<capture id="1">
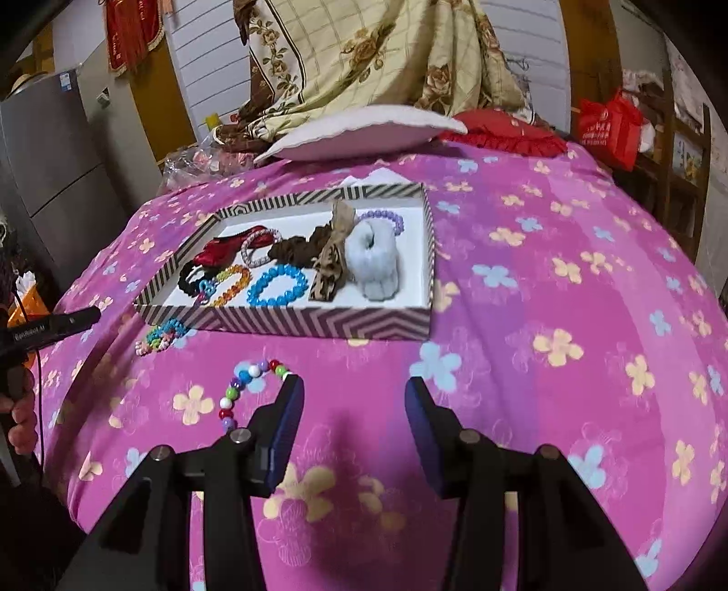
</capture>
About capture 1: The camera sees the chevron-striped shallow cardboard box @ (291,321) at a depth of 8.3 inches.
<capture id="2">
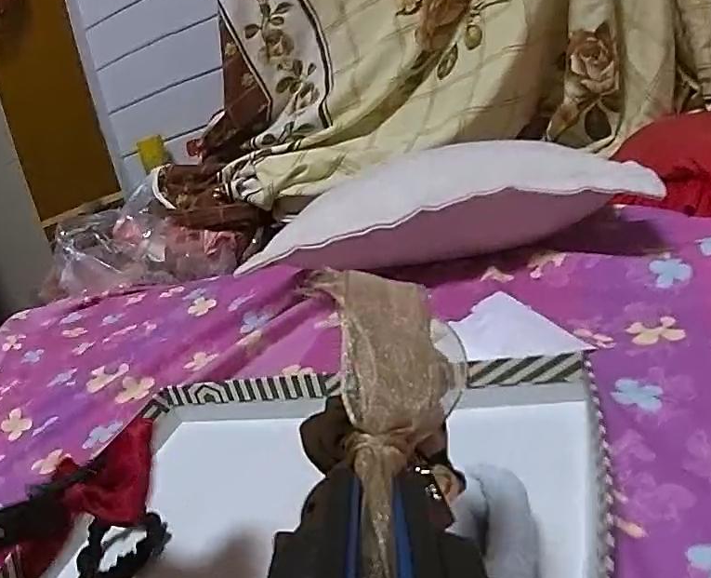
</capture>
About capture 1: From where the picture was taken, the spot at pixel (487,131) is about 20.2 inches away.
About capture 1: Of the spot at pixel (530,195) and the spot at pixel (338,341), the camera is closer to the spot at pixel (338,341).
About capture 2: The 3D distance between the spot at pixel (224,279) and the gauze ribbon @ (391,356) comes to 27.8 inches.
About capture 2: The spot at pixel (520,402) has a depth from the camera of 13.8 inches.
